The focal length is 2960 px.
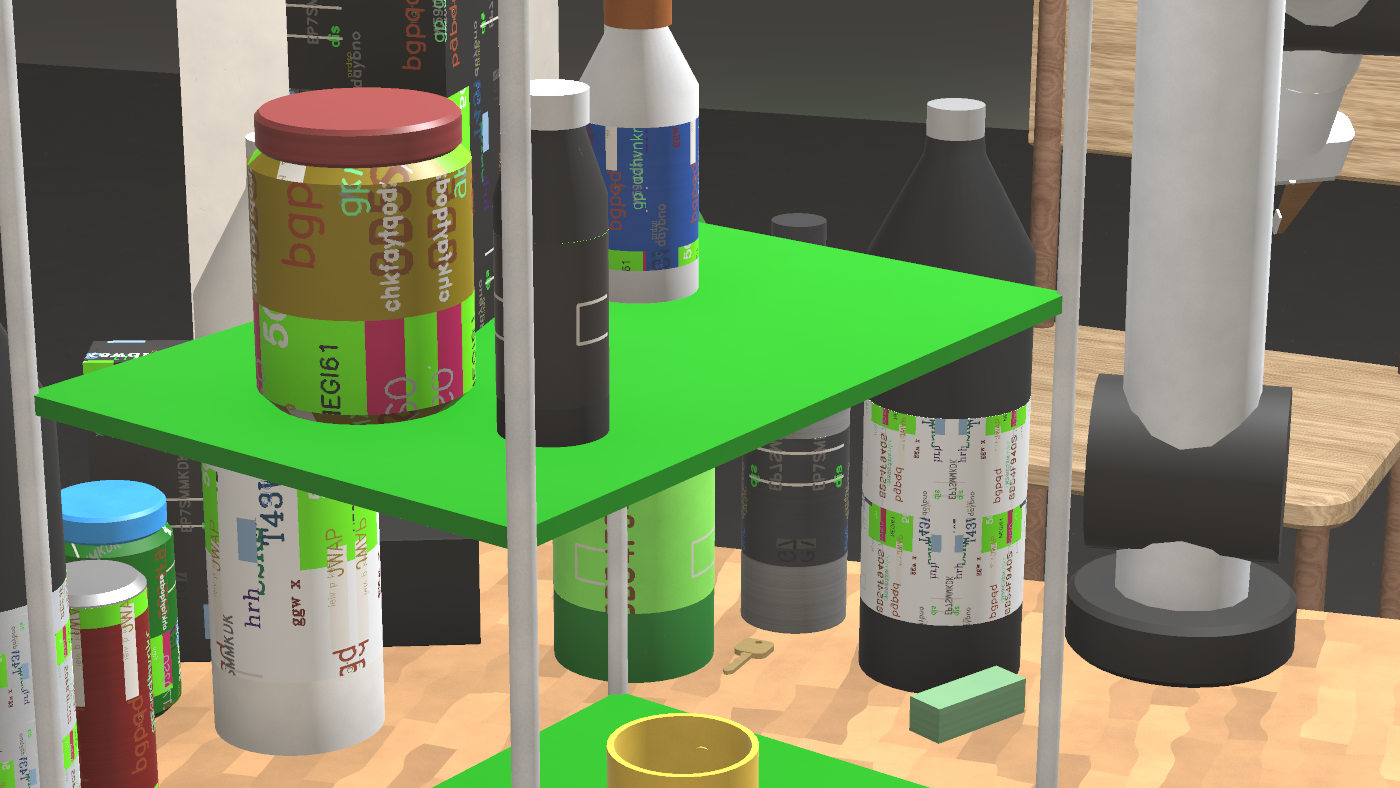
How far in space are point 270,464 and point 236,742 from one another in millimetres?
434

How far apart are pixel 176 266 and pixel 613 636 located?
3.516m

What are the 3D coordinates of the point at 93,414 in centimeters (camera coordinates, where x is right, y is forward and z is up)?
(-23.8, 116.3, -0.8)

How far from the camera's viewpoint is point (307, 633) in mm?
1480

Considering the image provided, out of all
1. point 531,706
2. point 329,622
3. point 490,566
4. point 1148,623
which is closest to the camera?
point 531,706

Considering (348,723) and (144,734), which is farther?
(348,723)

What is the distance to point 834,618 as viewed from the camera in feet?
5.456

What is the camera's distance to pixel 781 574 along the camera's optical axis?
1.645m

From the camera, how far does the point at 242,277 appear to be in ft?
4.704

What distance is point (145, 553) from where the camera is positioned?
1506 mm

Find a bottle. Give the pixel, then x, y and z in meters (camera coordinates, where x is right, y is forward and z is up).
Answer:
[646,152], at (-0.023, 1.290, 0.105)

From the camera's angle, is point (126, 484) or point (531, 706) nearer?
point (531, 706)

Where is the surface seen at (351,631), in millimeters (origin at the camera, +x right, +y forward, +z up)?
(-176, 1493, -120)

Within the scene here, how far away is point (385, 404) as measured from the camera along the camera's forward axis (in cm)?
114.2

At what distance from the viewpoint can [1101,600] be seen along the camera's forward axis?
63.41 inches

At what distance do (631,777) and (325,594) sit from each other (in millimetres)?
287

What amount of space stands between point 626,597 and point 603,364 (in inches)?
16.88

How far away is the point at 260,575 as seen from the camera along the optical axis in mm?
1470
